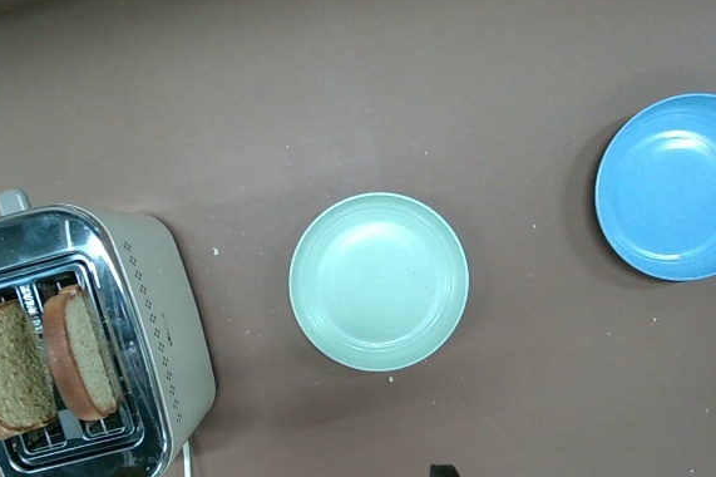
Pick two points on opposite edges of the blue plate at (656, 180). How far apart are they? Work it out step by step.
True size ≈ 18.6 cm
Edge pixels: (655, 103), (655, 276)
Size in the image = 276 - 103 = 173 px
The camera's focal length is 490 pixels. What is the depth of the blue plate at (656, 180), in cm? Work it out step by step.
Depth = focal length * true size / size in the image = 490 * 18.6 / 173 = 52.7 cm
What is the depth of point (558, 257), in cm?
55.5
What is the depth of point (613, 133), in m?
0.537
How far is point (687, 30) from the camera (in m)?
0.524
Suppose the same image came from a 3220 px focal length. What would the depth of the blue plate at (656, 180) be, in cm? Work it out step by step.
Depth = focal length * true size / size in the image = 3220 * 18.6 / 173 = 346.2 cm
